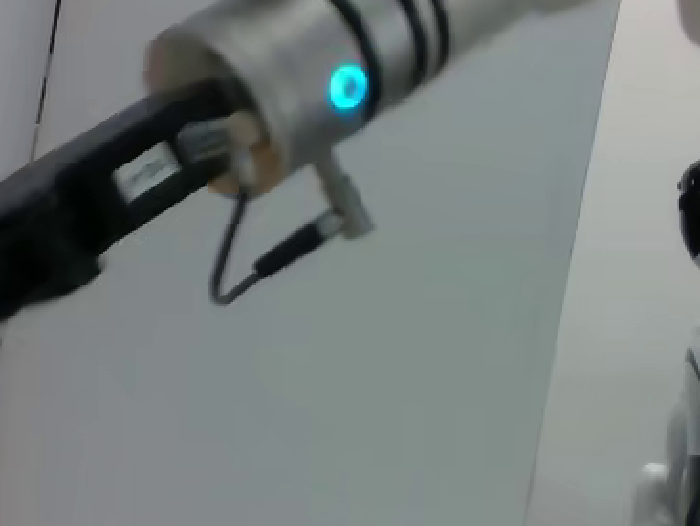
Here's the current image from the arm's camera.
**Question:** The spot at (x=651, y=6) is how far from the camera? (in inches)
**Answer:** The spot at (x=651, y=6) sits about 100.6 inches away.

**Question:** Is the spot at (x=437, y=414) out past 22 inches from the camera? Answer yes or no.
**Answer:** yes

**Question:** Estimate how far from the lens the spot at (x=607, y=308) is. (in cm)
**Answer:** Its depth is about 253.2 centimetres.

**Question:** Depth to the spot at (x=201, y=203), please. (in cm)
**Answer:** 83.3 centimetres, roughly.

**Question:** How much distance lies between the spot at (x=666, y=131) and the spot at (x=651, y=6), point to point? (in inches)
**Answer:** Best guess: 10.5 inches.

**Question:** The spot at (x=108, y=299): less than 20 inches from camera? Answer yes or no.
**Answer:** no

